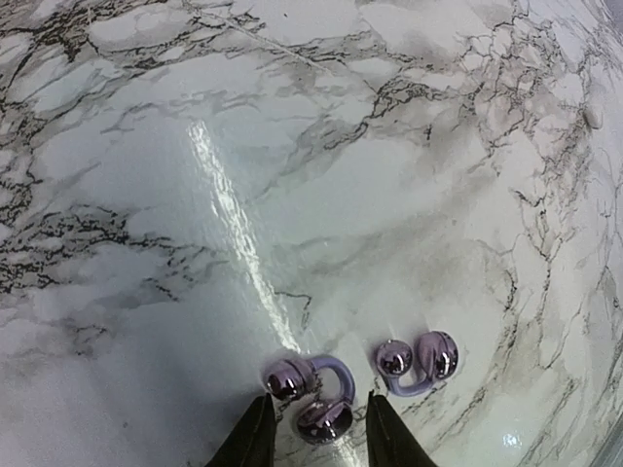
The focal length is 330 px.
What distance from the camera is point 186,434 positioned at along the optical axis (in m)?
0.087

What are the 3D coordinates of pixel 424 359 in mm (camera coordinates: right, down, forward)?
(38, 42, 108)

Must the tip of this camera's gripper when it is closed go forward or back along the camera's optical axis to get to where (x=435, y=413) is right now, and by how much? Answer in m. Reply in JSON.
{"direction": "forward", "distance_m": 0.024}

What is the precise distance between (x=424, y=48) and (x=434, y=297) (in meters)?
0.115

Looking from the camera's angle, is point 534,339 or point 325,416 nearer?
point 325,416

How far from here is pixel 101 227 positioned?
8.5 centimetres

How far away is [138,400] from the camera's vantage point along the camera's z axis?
8.4 cm

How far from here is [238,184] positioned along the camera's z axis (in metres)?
0.101

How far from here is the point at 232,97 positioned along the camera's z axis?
0.102 m

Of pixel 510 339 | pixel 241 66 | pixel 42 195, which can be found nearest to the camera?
pixel 42 195

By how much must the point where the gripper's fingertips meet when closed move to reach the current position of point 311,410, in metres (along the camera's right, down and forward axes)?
(-0.003, 0.004, 0.007)

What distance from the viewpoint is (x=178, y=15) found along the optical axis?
9.8 cm

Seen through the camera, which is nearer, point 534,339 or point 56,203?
point 56,203

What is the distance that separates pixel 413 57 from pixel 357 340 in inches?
4.83

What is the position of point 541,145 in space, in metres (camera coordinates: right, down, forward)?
(0.132, -0.056, 0.157)

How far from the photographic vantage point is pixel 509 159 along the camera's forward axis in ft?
0.472

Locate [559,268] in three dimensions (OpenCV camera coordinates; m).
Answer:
(0.137, 0.016, 0.152)

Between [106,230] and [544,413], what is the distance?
229mm

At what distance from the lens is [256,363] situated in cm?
9.7

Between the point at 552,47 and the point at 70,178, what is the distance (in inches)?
12.45

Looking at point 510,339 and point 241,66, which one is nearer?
point 241,66

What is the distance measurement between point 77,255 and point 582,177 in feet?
0.901

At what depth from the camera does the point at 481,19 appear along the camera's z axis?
0.155 m

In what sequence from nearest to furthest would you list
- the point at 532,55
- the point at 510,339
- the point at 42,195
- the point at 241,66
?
the point at 42,195 → the point at 241,66 → the point at 510,339 → the point at 532,55

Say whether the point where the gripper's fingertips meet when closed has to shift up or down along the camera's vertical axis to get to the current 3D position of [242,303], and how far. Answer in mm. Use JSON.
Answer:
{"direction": "up", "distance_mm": 34}

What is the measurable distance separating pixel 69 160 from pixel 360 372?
0.121m

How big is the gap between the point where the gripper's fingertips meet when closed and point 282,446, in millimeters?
21
